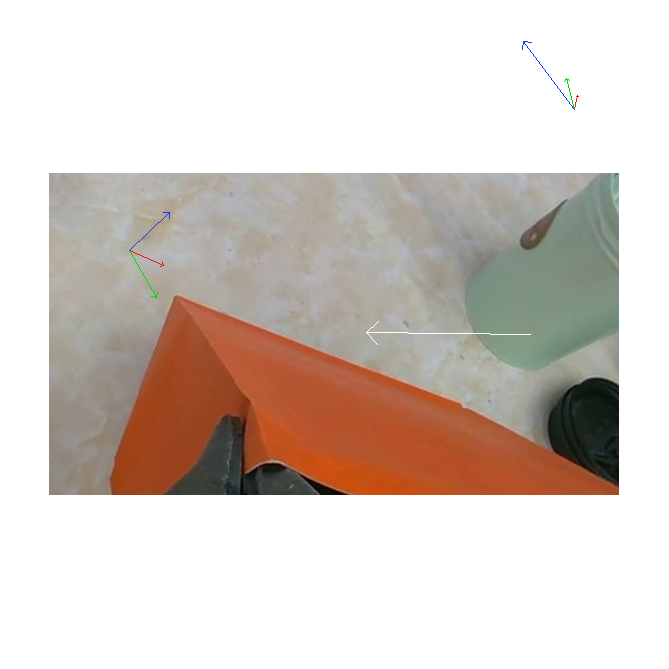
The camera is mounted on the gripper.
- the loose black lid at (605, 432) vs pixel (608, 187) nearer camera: Pixel (608, 187).
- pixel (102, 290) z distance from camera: 0.41 metres.
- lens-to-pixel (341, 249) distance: 0.52 metres.
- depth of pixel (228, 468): 0.11 metres.
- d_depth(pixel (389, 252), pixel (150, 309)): 0.12 metres.
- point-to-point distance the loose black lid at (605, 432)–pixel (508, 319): 0.13 metres.
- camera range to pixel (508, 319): 0.52 metres.
